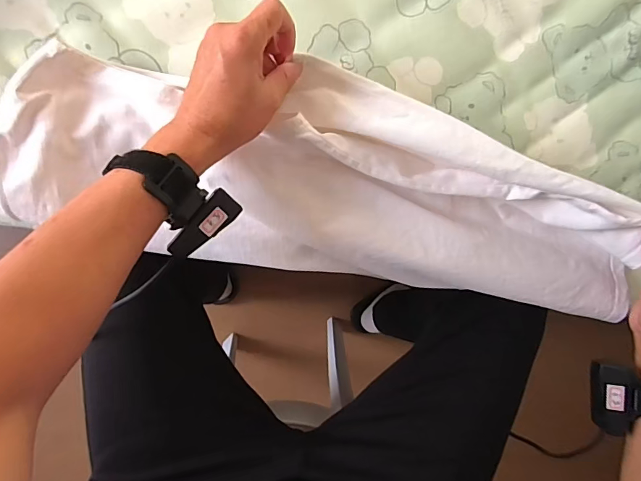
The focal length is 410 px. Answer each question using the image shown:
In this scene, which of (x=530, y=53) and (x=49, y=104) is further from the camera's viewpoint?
(x=530, y=53)

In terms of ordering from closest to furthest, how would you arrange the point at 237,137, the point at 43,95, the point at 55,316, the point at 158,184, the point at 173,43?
the point at 55,316 → the point at 158,184 → the point at 237,137 → the point at 43,95 → the point at 173,43

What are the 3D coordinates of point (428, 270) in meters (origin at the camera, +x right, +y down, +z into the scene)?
(0.115, 0.032, 0.437)

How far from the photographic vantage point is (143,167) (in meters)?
0.31

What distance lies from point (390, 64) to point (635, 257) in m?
0.32

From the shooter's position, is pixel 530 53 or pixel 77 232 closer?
pixel 77 232

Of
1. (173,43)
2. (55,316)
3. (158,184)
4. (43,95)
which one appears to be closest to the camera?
(55,316)

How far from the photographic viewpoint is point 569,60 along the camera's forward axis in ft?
1.57

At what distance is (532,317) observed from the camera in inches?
21.41

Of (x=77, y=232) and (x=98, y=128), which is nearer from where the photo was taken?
(x=77, y=232)

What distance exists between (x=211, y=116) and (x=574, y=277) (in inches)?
16.26

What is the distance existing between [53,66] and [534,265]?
52.0 cm

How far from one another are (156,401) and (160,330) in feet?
0.26

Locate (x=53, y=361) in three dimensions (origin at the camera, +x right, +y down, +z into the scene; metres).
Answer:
(-0.172, 0.078, 0.268)

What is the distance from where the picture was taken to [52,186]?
401 millimetres

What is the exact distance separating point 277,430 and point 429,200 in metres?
0.32

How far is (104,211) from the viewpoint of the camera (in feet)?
0.95

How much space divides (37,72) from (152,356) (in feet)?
1.00

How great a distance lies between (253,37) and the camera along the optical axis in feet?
1.08

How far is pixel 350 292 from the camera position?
3.630 feet

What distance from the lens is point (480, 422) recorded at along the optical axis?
0.51 meters

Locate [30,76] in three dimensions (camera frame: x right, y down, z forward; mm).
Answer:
(-262, -149, 380)

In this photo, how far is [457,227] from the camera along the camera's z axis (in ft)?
1.44
